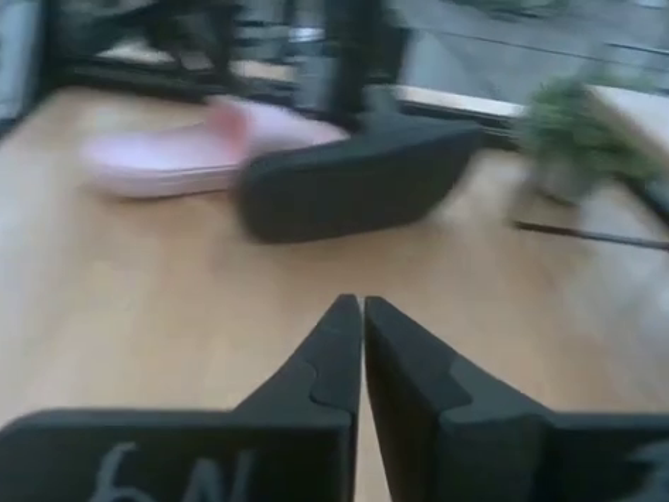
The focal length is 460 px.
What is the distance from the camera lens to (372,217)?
401 millimetres

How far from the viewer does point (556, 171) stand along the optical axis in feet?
1.586

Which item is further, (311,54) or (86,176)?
(311,54)

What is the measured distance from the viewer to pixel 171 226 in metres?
0.374

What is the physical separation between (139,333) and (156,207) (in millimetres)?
139

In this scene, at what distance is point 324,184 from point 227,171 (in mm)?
107

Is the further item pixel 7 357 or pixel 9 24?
pixel 9 24

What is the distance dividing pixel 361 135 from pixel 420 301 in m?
0.140

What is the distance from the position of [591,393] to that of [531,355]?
1.75 inches

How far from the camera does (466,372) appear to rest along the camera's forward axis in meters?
0.071

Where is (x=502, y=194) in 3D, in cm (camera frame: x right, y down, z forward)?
(18.7, -6.3, 52.4)

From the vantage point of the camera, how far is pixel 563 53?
3.669 m

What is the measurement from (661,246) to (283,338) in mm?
433

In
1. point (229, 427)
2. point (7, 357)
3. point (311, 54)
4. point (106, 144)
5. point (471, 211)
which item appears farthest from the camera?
point (311, 54)

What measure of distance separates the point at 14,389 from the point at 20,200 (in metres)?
0.188

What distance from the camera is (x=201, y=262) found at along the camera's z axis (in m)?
0.350

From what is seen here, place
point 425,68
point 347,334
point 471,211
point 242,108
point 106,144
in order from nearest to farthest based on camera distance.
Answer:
point 347,334
point 106,144
point 242,108
point 471,211
point 425,68

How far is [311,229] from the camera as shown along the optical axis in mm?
381

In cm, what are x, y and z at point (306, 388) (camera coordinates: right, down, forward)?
(-0.4, 1.9, 6.4)

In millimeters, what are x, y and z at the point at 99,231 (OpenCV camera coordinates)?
(-184, -16, 353)

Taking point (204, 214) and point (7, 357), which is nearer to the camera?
point (7, 357)

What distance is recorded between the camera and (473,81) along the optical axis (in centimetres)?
287.4

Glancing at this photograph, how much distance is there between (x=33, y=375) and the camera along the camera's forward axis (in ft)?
0.826
